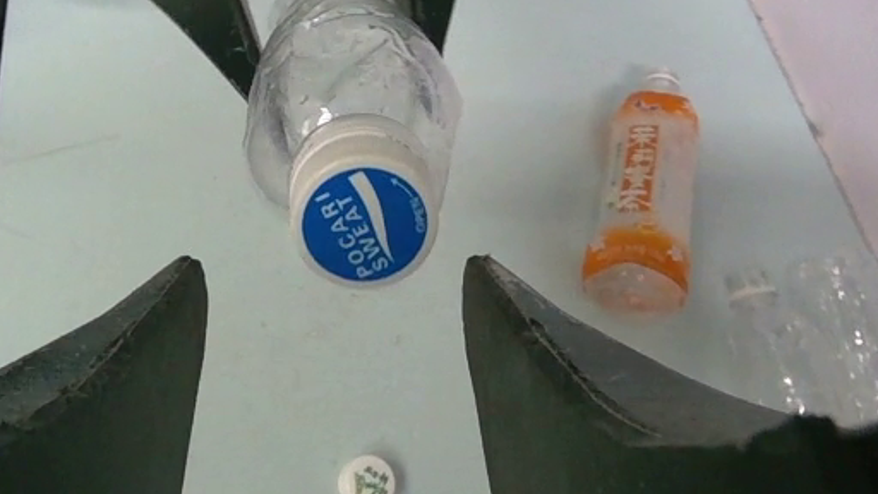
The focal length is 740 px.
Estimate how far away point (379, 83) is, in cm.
16.9
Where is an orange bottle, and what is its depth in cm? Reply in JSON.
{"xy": [635, 263], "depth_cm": 47.1}
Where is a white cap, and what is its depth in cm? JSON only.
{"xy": [362, 191], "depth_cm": 14.2}
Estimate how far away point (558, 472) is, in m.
0.084
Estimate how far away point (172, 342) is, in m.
0.120
